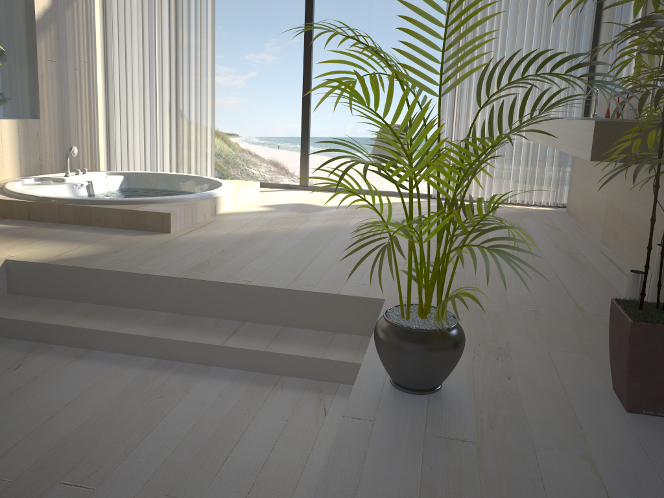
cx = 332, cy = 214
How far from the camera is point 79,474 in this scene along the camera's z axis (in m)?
1.61

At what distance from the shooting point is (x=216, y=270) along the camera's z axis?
8.92ft

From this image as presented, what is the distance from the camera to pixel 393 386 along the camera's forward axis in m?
1.63

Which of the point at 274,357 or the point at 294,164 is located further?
the point at 294,164

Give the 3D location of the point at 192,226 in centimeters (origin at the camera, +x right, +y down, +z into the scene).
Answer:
(-89, 8, 367)

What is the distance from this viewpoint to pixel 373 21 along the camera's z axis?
49.1ft

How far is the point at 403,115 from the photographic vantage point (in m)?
15.3

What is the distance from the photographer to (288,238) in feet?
11.3

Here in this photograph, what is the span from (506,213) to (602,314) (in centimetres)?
238

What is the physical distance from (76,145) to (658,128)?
4.79 meters

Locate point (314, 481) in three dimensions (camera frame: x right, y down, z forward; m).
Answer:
(-0.05, 0.76, 1.63)

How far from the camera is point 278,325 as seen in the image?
2.52 m

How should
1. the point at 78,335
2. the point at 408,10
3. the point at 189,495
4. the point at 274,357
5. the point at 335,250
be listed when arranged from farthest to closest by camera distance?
the point at 408,10, the point at 335,250, the point at 78,335, the point at 274,357, the point at 189,495

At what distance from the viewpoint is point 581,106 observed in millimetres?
4781

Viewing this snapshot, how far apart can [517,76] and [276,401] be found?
377cm

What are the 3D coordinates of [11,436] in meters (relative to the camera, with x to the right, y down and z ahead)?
(-0.99, 0.69, 1.78)

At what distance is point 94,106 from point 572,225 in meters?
4.46

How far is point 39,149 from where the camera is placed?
4.89 metres

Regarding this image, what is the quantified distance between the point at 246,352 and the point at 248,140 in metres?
13.3

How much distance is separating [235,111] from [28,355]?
517 inches

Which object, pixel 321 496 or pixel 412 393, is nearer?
pixel 321 496

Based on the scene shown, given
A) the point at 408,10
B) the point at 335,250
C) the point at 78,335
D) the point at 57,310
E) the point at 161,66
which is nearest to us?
the point at 78,335

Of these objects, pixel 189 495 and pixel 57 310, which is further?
pixel 57 310
